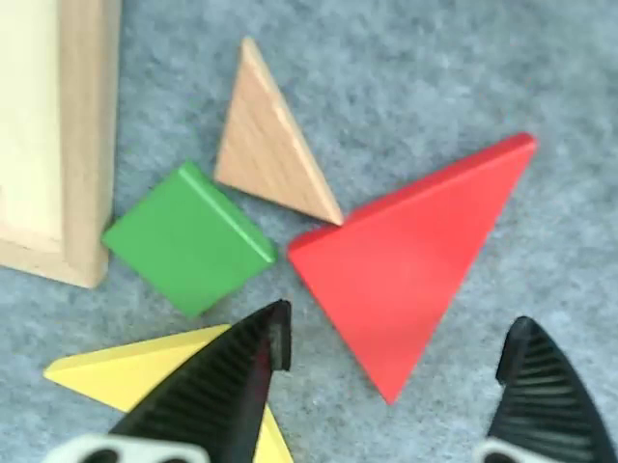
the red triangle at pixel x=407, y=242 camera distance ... 11.5 centimeters
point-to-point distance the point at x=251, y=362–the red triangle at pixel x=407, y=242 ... 5.0 centimeters
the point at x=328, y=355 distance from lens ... 14.7 centimeters
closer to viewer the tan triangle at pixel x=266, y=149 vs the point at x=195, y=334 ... The tan triangle at pixel x=266, y=149
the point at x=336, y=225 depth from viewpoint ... 11.8 centimeters
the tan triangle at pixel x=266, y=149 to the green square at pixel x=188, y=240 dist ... 3.5 centimeters
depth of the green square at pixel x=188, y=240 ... 11.9 centimeters
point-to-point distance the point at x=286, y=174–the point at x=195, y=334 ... 6.7 centimeters
